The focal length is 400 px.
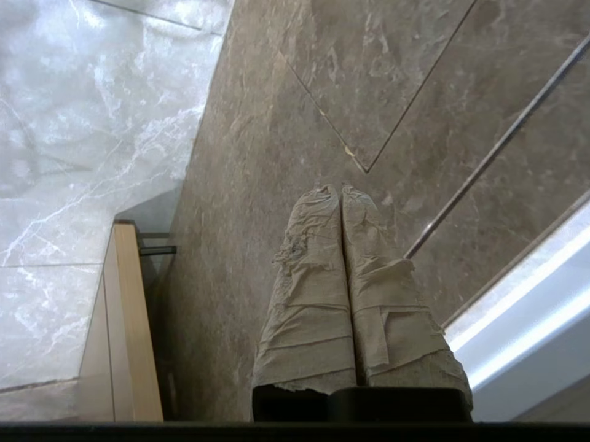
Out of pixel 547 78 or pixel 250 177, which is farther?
pixel 250 177

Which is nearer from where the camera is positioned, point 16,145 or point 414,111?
point 414,111

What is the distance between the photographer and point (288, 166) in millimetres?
478

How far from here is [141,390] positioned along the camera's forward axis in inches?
24.58

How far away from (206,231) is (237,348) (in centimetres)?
23.4

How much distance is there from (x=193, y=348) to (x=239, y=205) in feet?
1.101

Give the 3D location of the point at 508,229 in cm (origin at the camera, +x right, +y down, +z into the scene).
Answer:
(13.4, 0.6, 24.3)

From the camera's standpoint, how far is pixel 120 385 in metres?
0.686

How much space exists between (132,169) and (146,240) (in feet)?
0.670

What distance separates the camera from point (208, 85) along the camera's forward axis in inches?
28.23

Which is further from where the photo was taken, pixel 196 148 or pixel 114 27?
pixel 196 148

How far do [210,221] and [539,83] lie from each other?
571 mm

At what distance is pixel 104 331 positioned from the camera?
2.806 feet

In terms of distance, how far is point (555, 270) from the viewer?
0.234 m

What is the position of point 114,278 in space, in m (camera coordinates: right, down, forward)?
(-0.366, 0.116, 0.803)

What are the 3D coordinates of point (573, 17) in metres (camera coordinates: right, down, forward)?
(0.155, -0.114, 0.214)

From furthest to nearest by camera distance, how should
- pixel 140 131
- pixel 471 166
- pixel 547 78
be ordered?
pixel 140 131 > pixel 471 166 > pixel 547 78

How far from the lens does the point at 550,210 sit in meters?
0.222

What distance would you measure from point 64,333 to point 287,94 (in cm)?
93.5

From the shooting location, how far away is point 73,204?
78.9 cm

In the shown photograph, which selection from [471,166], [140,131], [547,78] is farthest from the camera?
[140,131]

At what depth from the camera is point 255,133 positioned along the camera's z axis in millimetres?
558

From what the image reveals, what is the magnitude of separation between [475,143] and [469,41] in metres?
0.072
